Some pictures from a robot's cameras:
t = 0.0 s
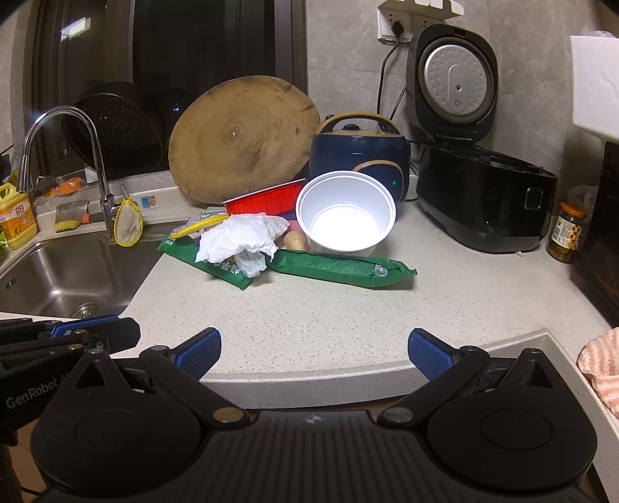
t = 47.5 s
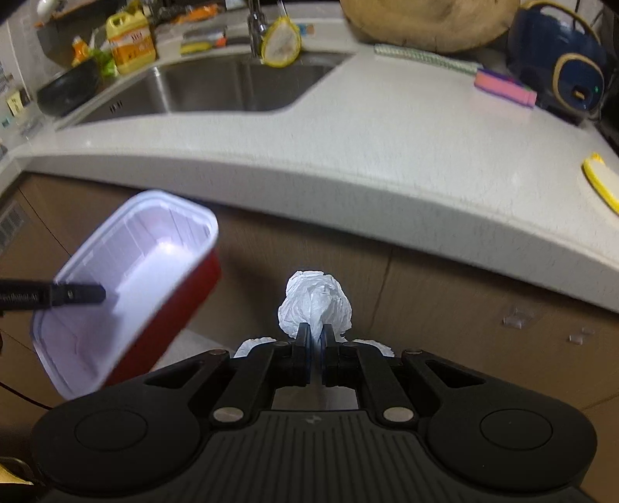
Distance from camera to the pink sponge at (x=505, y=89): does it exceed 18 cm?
yes

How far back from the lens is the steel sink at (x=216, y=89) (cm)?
approx. 66.5 cm

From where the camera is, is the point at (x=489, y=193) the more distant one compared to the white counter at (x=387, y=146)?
no

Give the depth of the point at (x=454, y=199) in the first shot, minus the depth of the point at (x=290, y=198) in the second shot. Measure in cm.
24.3 cm

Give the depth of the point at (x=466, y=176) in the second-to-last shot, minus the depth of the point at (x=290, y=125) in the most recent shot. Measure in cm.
18.1 cm

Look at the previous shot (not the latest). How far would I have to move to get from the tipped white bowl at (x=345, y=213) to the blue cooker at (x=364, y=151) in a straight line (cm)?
approx. 13.8 cm

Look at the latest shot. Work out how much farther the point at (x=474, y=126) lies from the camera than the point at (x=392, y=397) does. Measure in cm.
approx. 20.3 cm

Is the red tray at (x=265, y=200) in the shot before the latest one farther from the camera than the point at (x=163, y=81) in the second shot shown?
no

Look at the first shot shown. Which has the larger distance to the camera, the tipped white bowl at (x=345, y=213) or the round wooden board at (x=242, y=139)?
the round wooden board

